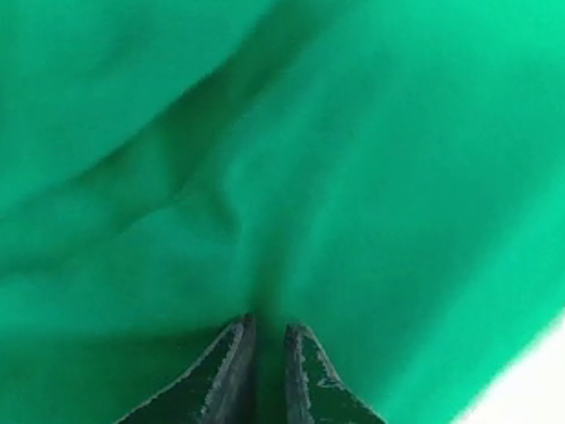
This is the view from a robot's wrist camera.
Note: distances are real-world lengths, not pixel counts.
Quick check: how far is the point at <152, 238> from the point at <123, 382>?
about 1.3 in

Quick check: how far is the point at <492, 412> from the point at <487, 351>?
about 0.7 in

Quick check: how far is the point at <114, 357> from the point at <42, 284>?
about 0.8 in

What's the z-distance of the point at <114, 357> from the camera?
about 6.0 in

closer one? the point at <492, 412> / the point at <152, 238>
the point at <152, 238>

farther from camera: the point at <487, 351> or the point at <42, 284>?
the point at <487, 351>

